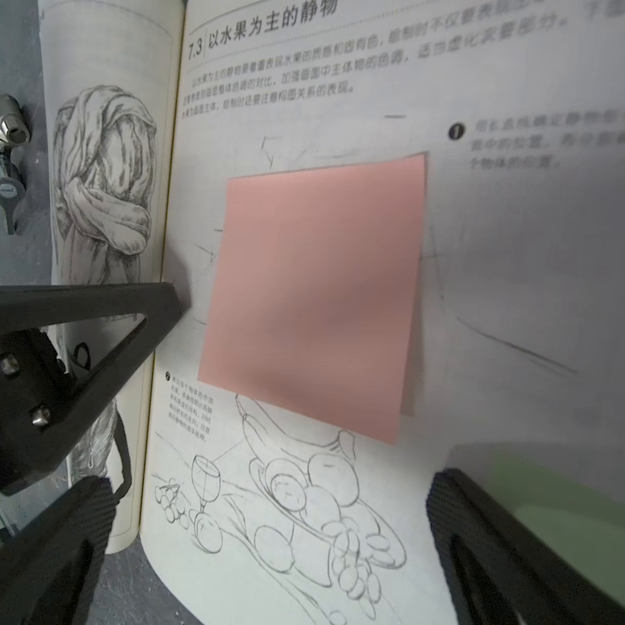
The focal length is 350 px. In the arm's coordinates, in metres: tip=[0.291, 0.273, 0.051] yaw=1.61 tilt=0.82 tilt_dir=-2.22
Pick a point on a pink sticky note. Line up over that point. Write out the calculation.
Pink sticky note: at (320, 298)
Going straight down, the gripper lands at: (333, 463)
Offset right in the image ≈ -0.003 m
Offset up in the image ≈ 0.052 m
Image right, in the arm's axes = (cos(yaw), sin(yaw)) = (cos(1.61), sin(1.61)) = (-0.039, 0.999)
Image up, in the arm's axes = (-sin(yaw), cos(yaw)) = (-0.999, -0.039)
Move = offset right * image right + offset up * image up = -0.003 * (-0.039, 0.999) + 0.052 * (-0.999, -0.039) = (-0.052, -0.005) m
Target = tip + move = (0.291, 0.273) + (-0.052, -0.005) = (0.239, 0.268) m
Length of the move = sqrt((-0.052)^2 + (-0.005)^2) = 0.052 m
Lined up already (within 0.02 m)? 0.052 >= 0.02, so no
